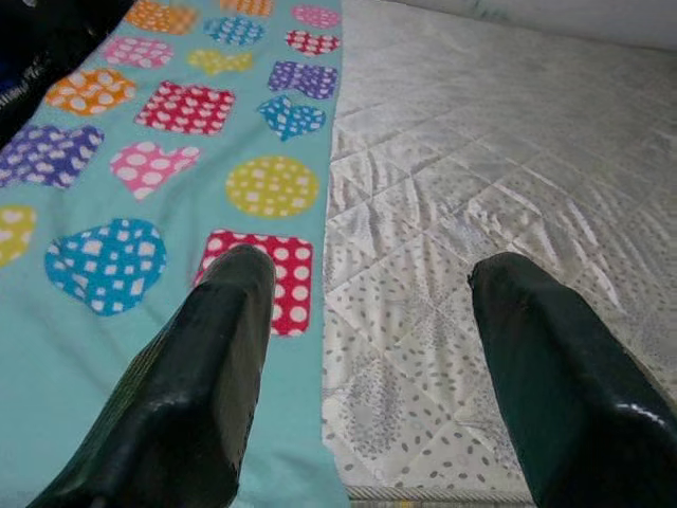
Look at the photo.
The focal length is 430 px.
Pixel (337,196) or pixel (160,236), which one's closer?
pixel (160,236)
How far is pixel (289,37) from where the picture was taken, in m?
1.000 m
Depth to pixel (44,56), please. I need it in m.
0.956 m
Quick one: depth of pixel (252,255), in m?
0.093 m
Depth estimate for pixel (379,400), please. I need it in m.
0.457 m
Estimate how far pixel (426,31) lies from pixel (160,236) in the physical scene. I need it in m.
1.013 m
